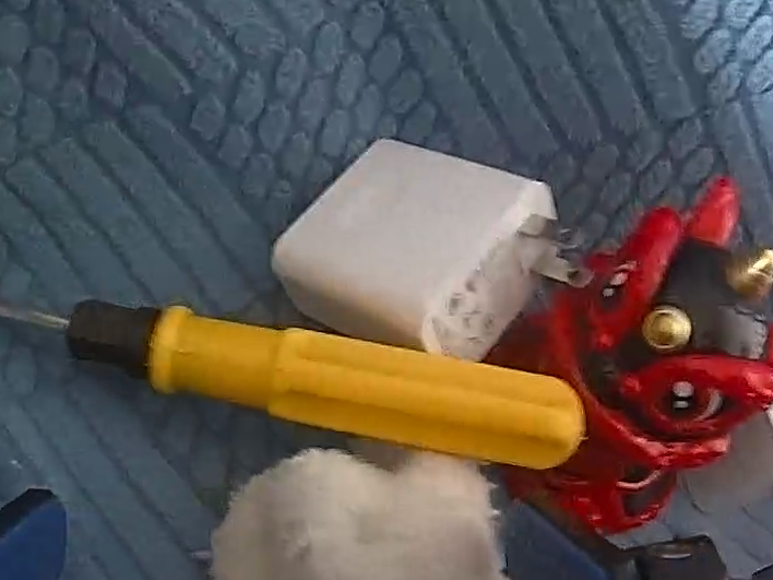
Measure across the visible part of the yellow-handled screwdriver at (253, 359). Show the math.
Physical span ≈ 1.9 cm
Edges: (244, 407), (260, 325)
Span in pixels = √((260 - 244)² + (407 - 325)²) = 84 px
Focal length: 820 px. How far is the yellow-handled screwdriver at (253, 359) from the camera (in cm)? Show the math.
Depth = focal length × physical span / span in pixels = 820 × 1.9 / 84 = 18.5 cm
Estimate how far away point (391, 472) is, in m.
0.18
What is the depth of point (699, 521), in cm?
23.3
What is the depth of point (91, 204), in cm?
20.5
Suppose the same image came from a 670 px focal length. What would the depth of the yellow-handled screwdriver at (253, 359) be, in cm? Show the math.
Depth = focal length × physical span / span in pixels = 670 × 1.9 / 84 = 15.2 cm
